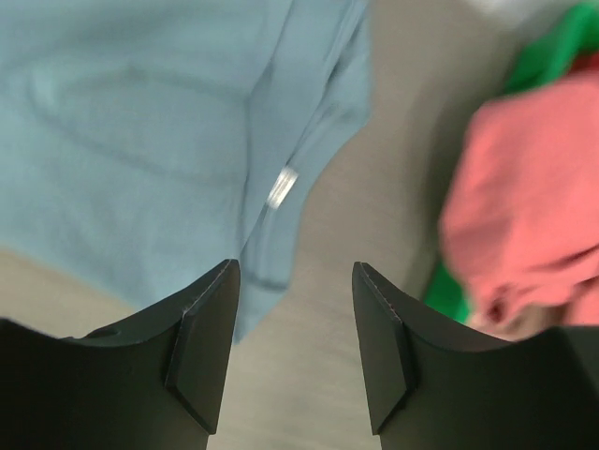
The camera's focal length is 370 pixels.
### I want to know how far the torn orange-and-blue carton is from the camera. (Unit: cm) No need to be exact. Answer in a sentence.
I don't see the torn orange-and-blue carton anywhere in the frame.

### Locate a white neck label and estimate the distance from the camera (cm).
(281,185), 29 cm

